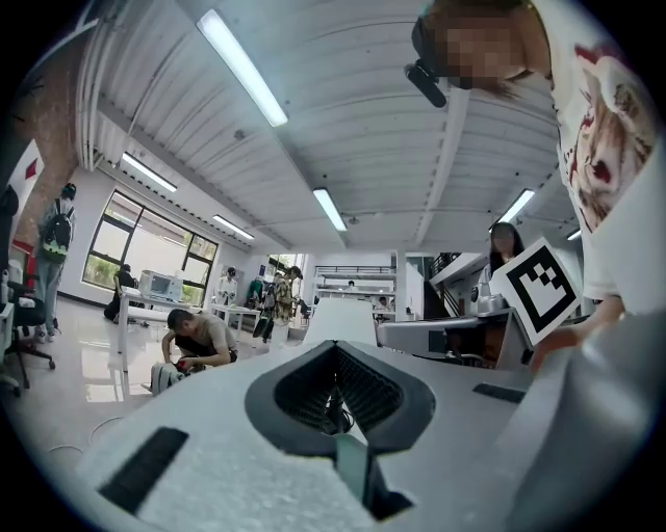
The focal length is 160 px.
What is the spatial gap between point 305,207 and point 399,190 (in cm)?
183.4

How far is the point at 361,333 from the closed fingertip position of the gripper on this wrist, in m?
0.27

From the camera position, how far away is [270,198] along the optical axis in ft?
9.47

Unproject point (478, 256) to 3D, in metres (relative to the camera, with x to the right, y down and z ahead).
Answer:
(4.344, -0.253, 3.699)

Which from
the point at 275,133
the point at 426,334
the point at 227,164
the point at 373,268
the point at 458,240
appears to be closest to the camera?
the point at 426,334

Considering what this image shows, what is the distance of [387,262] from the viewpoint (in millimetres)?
4889

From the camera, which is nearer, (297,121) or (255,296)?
(297,121)

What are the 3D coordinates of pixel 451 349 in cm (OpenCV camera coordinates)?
(9.5, 6.8, 9.9)

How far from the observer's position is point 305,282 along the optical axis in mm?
5151

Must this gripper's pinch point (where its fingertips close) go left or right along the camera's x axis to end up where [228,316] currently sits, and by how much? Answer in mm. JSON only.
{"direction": "left", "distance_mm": 1750}

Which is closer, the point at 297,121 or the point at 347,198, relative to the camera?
the point at 297,121

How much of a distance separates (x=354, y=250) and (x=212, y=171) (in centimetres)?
373.9

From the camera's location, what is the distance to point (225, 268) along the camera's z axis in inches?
172.36

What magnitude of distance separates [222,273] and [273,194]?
316.6cm

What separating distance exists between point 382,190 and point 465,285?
5725 millimetres

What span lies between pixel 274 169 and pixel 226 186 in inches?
46.05

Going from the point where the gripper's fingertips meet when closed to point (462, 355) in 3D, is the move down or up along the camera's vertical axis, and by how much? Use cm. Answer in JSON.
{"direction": "down", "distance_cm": 1.9}

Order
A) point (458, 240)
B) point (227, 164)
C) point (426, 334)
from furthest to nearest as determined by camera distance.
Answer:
point (458, 240) → point (227, 164) → point (426, 334)

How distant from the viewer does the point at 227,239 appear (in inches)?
179.62

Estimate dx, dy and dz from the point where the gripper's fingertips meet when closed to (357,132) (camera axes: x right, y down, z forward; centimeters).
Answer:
(28.4, -161.7, 140.8)

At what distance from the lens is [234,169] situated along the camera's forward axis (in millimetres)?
2125

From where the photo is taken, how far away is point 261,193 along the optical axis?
274.8cm

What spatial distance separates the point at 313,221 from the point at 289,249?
172.6 centimetres

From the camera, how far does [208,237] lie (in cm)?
423.5

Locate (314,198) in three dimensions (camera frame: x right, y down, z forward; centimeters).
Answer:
(-33.9, -124.8, 283.6)

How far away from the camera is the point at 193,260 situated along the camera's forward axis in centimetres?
387.5

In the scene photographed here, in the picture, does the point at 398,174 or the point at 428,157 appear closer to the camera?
the point at 428,157
